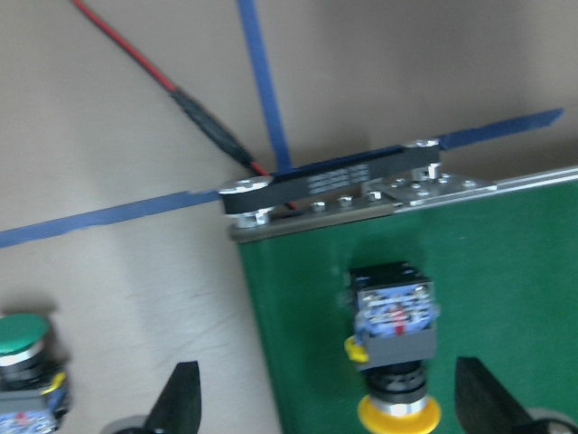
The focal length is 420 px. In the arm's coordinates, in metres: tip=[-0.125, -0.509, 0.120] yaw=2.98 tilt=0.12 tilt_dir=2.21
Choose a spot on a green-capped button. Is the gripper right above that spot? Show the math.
Green-capped button: at (23, 330)
Spot straight below the gripper: (307, 312)
Offset right in the picture ≈ -0.169 m
Offset up in the picture ≈ -0.024 m
Picture right, in the arm's axes = (cos(yaw), sin(yaw)) = (cos(2.98), sin(2.98)) = (-0.987, 0.161)
Picture up, in the arm's axes = (-sin(yaw), cos(yaw)) = (-0.161, -0.987)
Move = offset right · picture right + offset up · picture up = -0.169 · (-0.987, 0.161) + (-0.024) · (-0.161, -0.987) = (0.171, -0.004) m
Target = tip + move = (-0.125, -0.509) + (0.171, -0.004) = (0.046, -0.513) m
Distance to move = √(0.171² + (-0.004)²) = 0.171 m
Lined up (within 0.02 m)? 0.171 ≥ 0.02, so no
